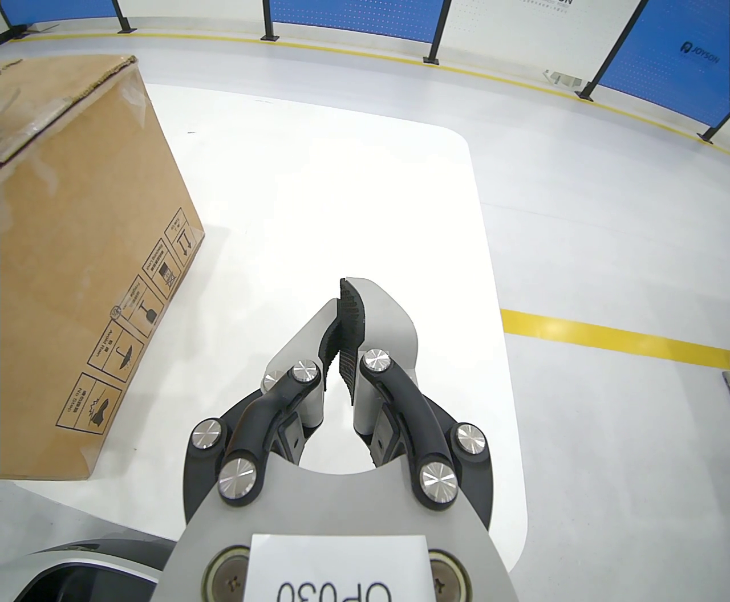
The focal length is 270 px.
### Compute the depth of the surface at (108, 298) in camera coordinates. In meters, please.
0.183 meters

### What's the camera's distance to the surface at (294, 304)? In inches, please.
10.4 inches

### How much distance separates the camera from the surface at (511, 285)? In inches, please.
42.6 inches

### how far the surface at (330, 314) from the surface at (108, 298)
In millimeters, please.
166 millimeters

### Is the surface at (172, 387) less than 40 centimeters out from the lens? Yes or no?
Yes

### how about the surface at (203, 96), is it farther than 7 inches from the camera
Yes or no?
Yes

